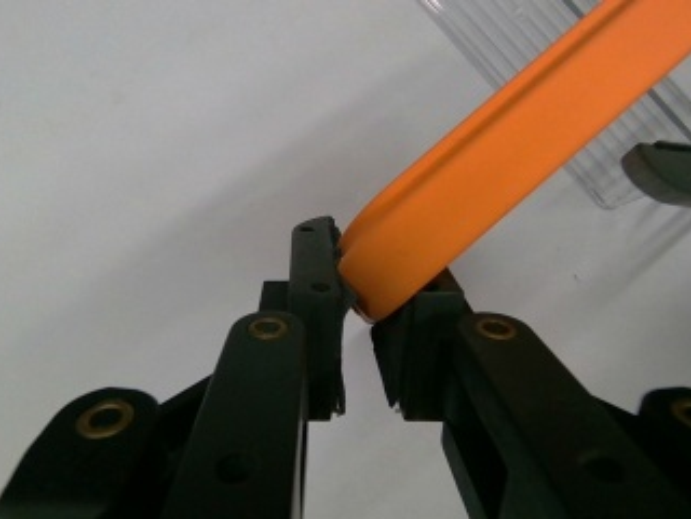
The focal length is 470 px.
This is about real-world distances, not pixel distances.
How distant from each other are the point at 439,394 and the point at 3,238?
249mm

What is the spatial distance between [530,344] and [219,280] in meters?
0.20

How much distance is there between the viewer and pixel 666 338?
0.27 metres

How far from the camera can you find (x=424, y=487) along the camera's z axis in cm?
24.0

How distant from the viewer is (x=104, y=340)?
23.3cm

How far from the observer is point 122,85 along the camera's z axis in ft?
0.85

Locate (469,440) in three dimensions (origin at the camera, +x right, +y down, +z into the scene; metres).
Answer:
(0.020, 0.029, 0.076)

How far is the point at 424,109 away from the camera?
278 millimetres

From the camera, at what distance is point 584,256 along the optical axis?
0.27 metres

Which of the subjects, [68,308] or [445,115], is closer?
[68,308]

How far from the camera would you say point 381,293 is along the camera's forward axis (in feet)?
0.30

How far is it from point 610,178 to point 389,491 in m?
0.22

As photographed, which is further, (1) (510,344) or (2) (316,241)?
(2) (316,241)

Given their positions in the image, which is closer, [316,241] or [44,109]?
[316,241]

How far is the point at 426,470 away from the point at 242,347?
20.3 centimetres

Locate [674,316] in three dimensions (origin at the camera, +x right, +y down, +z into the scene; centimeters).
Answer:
(18.7, 3.3, 27.4)

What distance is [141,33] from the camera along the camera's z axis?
0.27 meters
